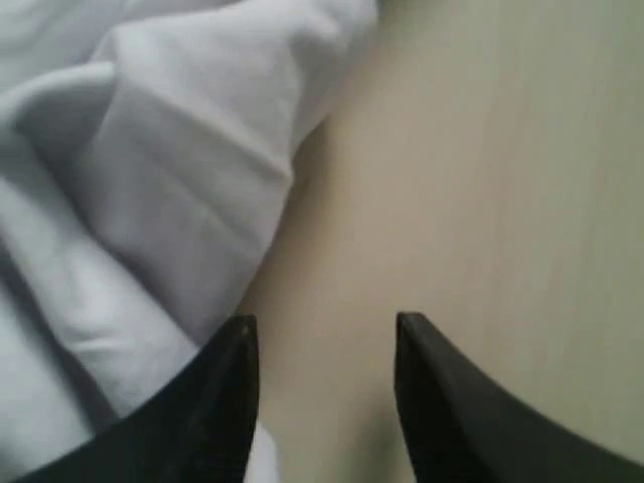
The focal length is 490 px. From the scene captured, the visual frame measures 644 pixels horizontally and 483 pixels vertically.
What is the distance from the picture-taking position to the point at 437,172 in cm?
14.0

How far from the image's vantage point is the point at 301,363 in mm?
136

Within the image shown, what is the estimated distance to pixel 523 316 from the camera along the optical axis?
135mm

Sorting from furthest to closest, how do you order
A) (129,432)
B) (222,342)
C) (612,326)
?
(612,326), (222,342), (129,432)

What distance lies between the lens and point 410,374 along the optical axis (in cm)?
10.2

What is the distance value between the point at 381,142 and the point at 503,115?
35 mm

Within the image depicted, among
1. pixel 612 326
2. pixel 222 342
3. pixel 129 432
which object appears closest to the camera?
pixel 129 432

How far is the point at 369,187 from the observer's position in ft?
0.459

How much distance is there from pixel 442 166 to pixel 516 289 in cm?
3.9

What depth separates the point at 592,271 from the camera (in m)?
0.135

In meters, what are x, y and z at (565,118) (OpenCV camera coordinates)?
(0.068, -0.028, 0.139)

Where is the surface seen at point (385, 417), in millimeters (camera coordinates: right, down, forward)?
(18, 53, 133)

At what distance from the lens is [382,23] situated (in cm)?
14.5

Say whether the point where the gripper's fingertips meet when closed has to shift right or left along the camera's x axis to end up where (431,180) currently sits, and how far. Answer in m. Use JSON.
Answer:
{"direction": "right", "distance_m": 0.030}

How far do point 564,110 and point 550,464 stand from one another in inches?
4.22

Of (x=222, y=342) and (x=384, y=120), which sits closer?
(x=222, y=342)

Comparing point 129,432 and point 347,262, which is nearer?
point 129,432

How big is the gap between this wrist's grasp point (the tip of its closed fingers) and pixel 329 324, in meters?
0.017

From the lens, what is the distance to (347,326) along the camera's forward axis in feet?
0.448

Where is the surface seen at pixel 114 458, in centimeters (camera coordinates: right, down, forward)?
(-2.6, 3.0, 6.4)

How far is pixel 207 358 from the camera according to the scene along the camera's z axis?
9.4 centimetres

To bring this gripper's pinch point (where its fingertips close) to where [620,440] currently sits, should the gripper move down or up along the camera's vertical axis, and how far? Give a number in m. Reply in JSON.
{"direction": "down", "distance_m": 0.026}

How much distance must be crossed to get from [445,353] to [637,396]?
7.4 cm

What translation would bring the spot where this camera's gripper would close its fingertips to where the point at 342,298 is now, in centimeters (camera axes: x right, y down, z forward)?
(0.5, -1.0, 1.8)

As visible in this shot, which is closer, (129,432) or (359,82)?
(129,432)

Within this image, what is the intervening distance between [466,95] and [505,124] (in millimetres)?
14

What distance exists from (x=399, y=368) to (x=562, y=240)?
61mm
